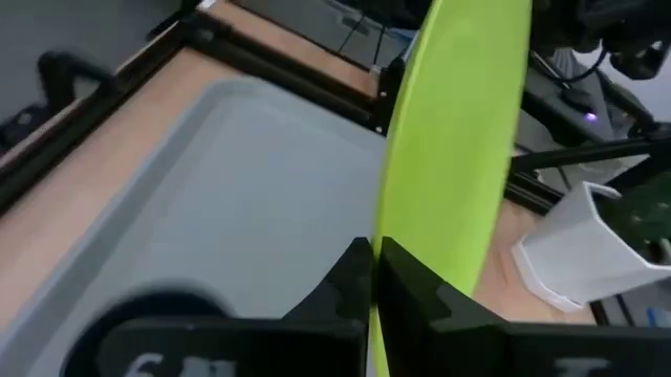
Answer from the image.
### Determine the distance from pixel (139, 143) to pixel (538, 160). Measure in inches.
22 inches

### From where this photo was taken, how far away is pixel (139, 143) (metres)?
0.36 metres

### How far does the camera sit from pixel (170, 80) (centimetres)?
43 centimetres

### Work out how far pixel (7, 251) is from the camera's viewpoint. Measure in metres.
0.25 metres

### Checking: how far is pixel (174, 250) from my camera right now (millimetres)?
307 millimetres

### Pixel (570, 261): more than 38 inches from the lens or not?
no

